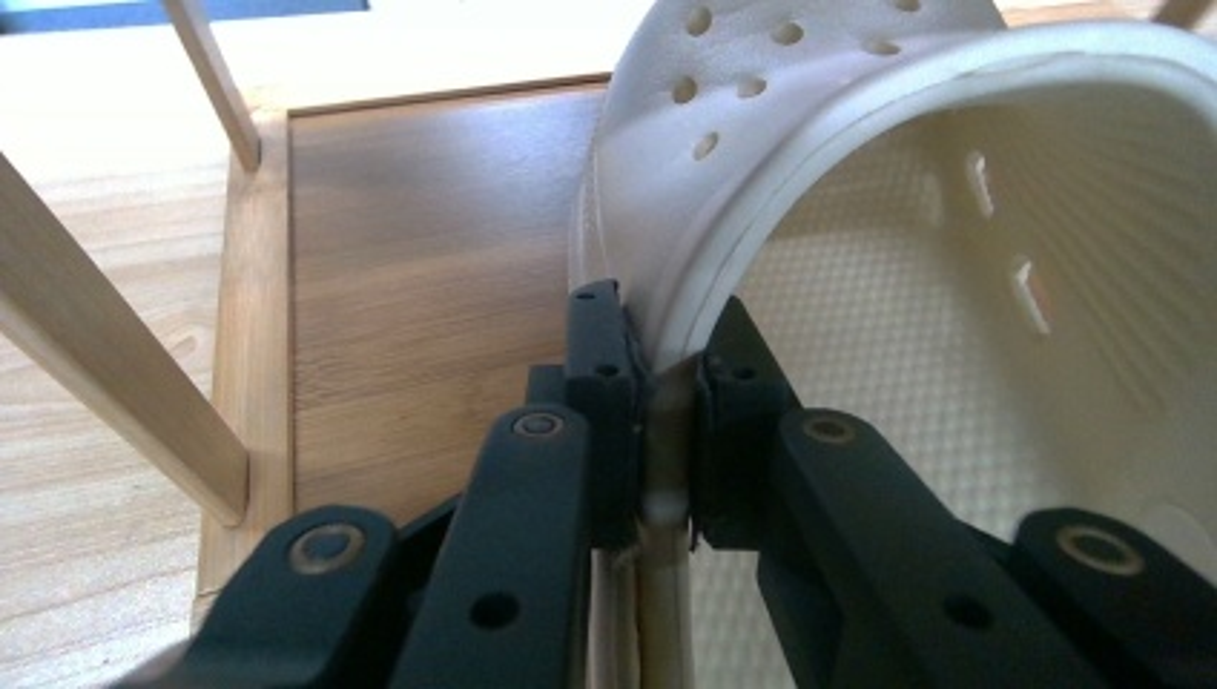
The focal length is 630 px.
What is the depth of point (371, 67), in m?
0.273
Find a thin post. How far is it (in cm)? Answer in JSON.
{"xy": [70, 320], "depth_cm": 10.0}
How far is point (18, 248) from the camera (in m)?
0.091
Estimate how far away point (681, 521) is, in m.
0.089
